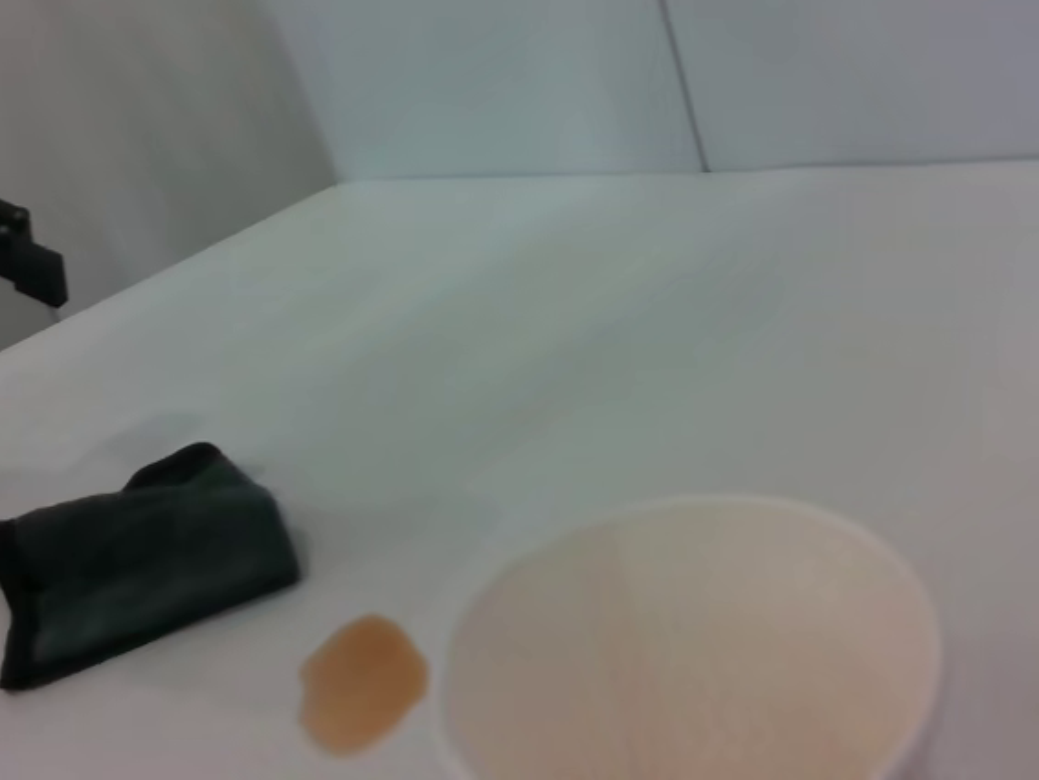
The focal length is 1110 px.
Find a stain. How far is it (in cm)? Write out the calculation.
Location: (364, 679)
Edges: (308, 735), (407, 637)
Apparent size = √((407 − 308)² + (735 − 637)²) = 139 px
True size ≈ 3.9 cm
Distance = focal length × true size / apparent size = 1110 × 3.9 / 139 = 31.1 cm
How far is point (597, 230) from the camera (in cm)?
60.7
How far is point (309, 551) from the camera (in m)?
0.385
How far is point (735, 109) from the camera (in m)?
0.583
